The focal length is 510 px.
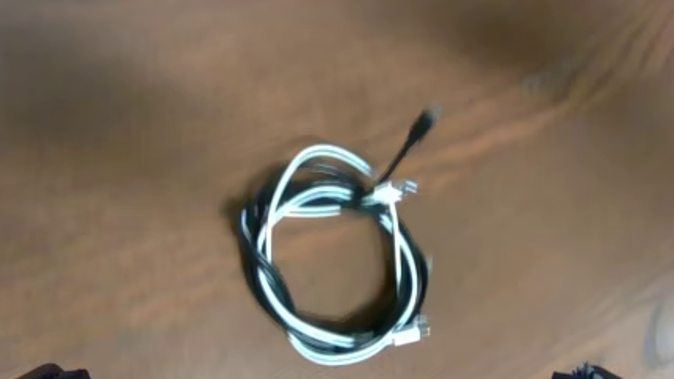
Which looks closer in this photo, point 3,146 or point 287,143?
point 3,146

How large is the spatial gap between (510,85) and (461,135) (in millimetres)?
77

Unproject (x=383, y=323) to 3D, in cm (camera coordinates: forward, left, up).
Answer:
(33.8, -3.1, -9.0)

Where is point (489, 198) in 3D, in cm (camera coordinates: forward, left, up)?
(41.2, -12.2, -0.7)

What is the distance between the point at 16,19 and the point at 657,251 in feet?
1.763

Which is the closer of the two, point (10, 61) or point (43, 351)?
point (43, 351)

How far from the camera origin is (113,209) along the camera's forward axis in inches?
12.26

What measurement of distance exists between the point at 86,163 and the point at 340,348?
0.197 meters

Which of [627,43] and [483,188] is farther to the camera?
[627,43]

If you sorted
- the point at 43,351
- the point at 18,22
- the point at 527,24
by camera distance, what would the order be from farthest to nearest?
the point at 527,24, the point at 18,22, the point at 43,351

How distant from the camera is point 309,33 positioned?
399 mm

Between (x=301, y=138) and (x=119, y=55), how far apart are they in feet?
0.442

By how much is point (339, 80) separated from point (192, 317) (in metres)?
0.205

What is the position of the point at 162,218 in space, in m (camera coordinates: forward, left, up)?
(0.320, 0.111, -0.019)

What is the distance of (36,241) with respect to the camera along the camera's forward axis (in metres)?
0.291

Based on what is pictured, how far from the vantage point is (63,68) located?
326mm

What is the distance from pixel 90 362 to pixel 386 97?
27.8cm

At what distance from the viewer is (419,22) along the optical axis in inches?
17.31

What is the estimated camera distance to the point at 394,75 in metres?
0.414

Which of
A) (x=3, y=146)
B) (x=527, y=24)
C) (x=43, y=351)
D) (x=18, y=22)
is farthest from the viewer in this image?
(x=527, y=24)

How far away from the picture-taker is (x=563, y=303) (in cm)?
40.8

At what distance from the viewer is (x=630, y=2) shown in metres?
0.547

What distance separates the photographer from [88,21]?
341 mm
